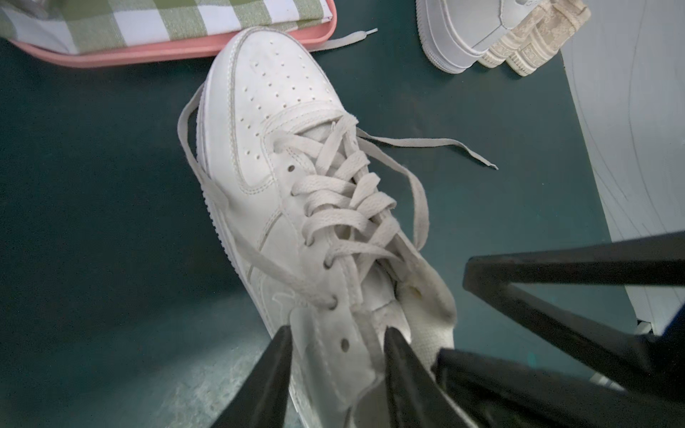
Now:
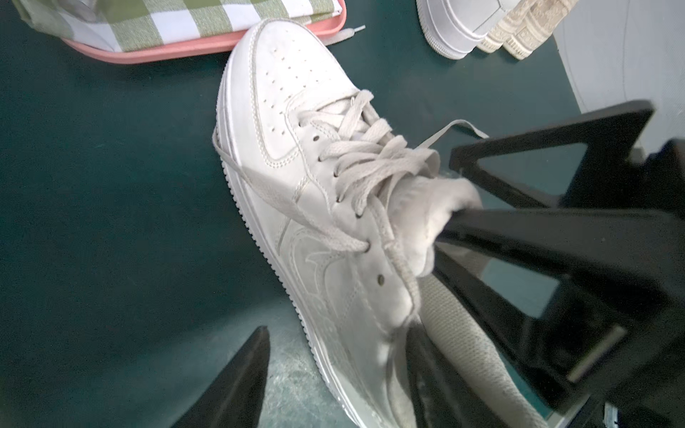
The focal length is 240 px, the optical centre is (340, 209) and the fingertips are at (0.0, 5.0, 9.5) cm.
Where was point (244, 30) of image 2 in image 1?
[222, 35]
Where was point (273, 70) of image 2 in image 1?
[253, 86]
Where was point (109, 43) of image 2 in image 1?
[64, 44]
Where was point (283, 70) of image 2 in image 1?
[263, 86]
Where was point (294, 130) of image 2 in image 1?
[269, 156]
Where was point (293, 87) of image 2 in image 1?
[273, 107]
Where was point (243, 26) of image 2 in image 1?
[220, 31]
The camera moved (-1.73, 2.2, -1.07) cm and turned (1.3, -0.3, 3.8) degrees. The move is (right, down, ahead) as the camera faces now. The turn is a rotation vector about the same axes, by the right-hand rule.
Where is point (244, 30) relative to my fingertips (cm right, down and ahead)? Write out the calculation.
Same point in image 1: (222, 35)
Lens distortion: small
With the camera's turn undone = (222, 35) rotated by (-1.3, 0.3, -3.8) degrees = (214, 52)
Parallax in x = 214 - 244 = -30 px
Pixels from centre = 214 - 340 = -126 px
Depth = (focal length * move right - pixels from centre * move ahead) / parallax = (240 * (-1.73) - (-126) * (-1.07)) / (-30) = (-415.2 - 134.82) / (-30) = -550.02 / (-30) = 18.3 cm
Right of the camera ~ -7.4 cm
Down from the camera ~ -12.8 cm
Offset = (right, down, depth) - fingertips = (-7.4, -12.8, 18.3) - (0.0, 5.0, 9.5) = (-7.4, -17.8, 8.8) cm
Would closing now pinch that exact spot? no
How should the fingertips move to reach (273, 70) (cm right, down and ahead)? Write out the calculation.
Same point in image 1: (253, 86)
Lens distortion: small
With the camera's turn undone = (253, 86) rotated by (-1.3, 0.3, -3.8) degrees = (248, 99)
Parallax in y = 99 - 70 = 29 px
Pixels from centre = 99 - 209 = -110 px
Depth = (focal length * move down - pixels from centre * move ahead) / parallax = (240 * 2.2 - (-110) * (-1.07)) / 29 = (528 - 117.7) / 29 = 410.3 / 29 = 14.1 cm
Right of the camera ~ -3.9 cm
Down from the camera ~ -7.7 cm
Offset = (right, down, depth) - fingertips = (-3.9, -7.7, 14.1) - (0.0, 5.0, 9.5) = (-3.9, -12.7, 4.6) cm
Would closing now pinch that exact spot? no
